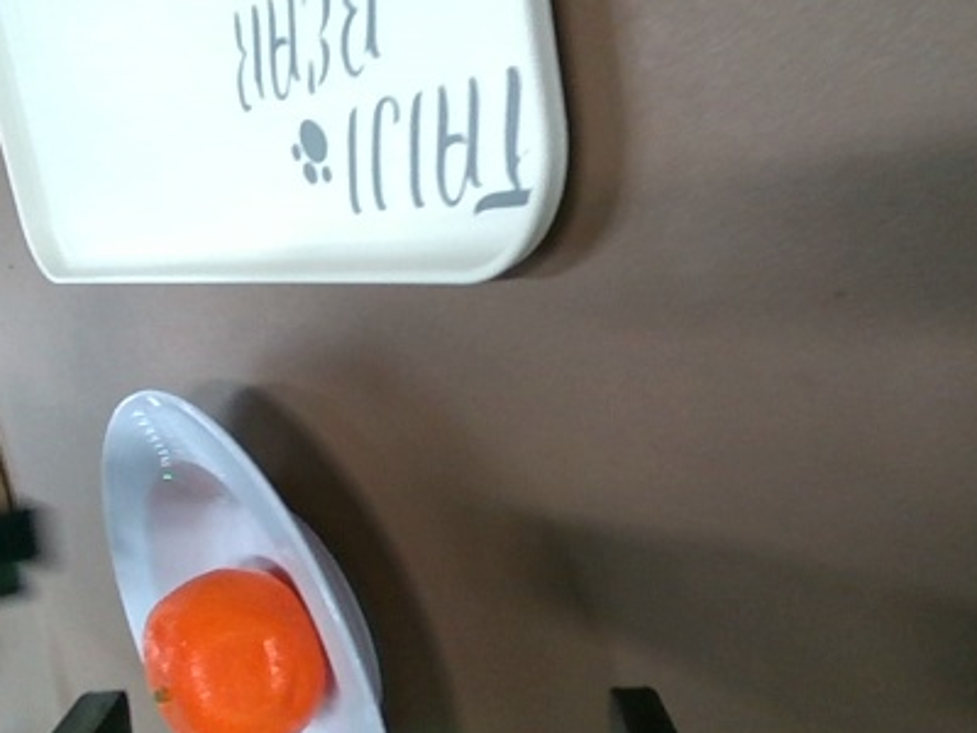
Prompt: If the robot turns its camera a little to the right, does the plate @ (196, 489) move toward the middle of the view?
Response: No.

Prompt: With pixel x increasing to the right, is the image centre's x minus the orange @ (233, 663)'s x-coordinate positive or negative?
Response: Positive.

